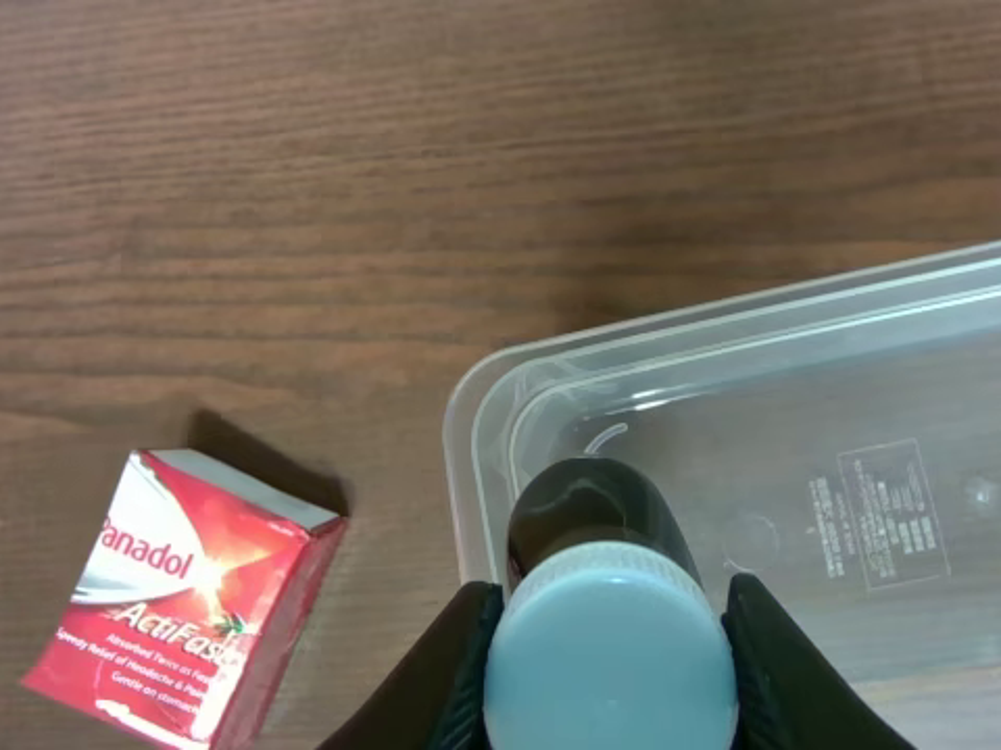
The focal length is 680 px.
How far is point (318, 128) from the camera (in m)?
0.277
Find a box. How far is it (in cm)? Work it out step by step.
Position in the image: (167, 653)
Edges: (88, 558), (291, 650)
Size in the image = sqrt((291 - 88)^2 + (650 - 558)^2) = 223 px
Real size ≈ 7.2 cm
Distance from the camera = focal length * real size / size in the image = 680 * 7.2 / 223 = 22.0 cm
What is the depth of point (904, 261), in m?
0.254
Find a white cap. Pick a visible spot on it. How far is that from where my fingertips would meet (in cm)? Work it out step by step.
Where the fingertips would meet: at (586, 615), depth ≈ 9.5 cm
White cap: at (609, 663), depth ≈ 7.9 cm
Ahead = object depth - fingertip depth = 7.9 - 9.5 = -1.6 cm
Right of the fingertips ≈ 0.3 cm
Down from the fingertips ≈ 0.0 cm
Distance = sqrt(ahead^2 + right^2 + down^2) = sqrt((-1.6)^2 + 0.3^2 + 0.0^2) = 1.6 cm
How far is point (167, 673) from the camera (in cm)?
21.6
